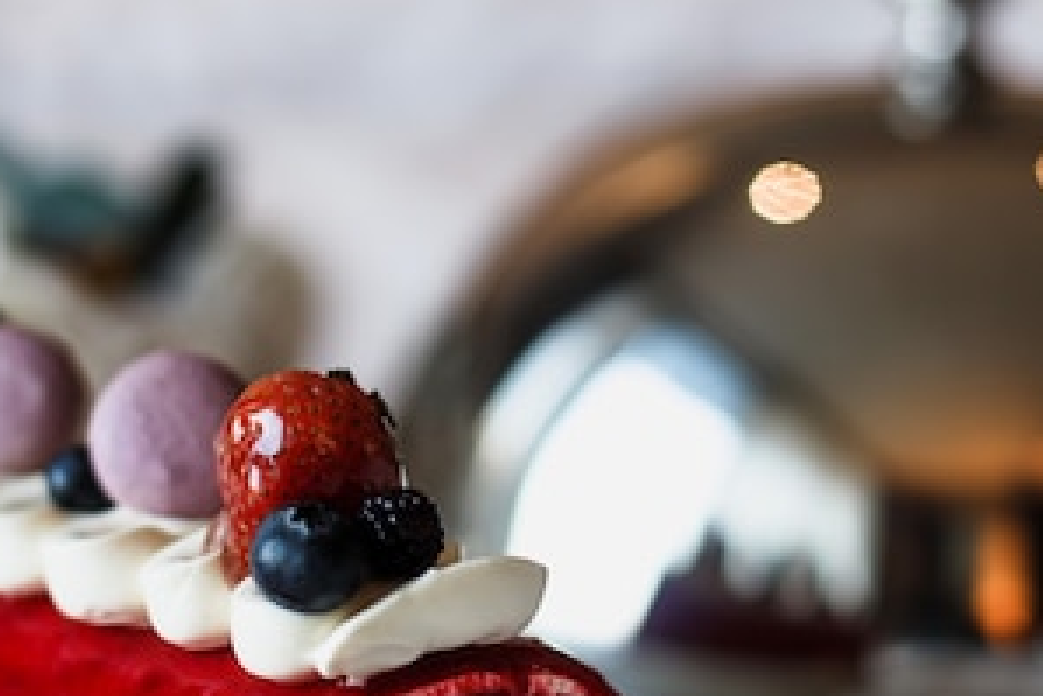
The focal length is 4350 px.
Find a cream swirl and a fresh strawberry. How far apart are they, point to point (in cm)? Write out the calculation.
Cream swirl: pixel (110, 564), depth ≈ 68.8 cm
Fresh strawberry: pixel (299, 452), depth ≈ 64.6 cm
Offset across the image ≈ 3.6 cm
Depth offset = 68.8 - 64.6 = 4.2 cm
Distance = √(offset across the image² + depth offset²) = √(3.6² + 4.2²) = 5.5 cm
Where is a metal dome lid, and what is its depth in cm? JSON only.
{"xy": [971, 424], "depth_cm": 84.3}
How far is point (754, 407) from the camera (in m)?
0.857
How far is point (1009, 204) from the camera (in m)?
0.874
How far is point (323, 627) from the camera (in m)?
0.643
